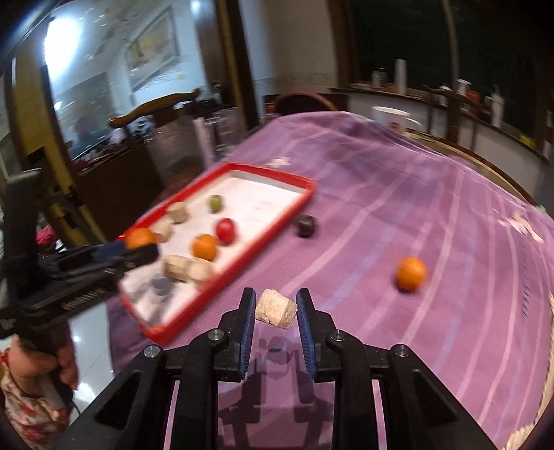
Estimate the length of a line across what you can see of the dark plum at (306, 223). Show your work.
True size ≈ 2.8 cm
Edges: (306, 214), (306, 237)
Size in the image = 237 − 214 = 23 px
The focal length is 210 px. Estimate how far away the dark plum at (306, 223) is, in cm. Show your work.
Distance = focal length × true size ÷ size in the image = 210 × 2.8 ÷ 23 = 25.6 cm
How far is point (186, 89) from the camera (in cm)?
115.5
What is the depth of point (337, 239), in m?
0.26
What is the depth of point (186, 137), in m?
0.70
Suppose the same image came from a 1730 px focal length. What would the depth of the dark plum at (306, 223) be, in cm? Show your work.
Distance = focal length × true size ÷ size in the image = 1730 × 2.8 ÷ 23 = 210.6 cm
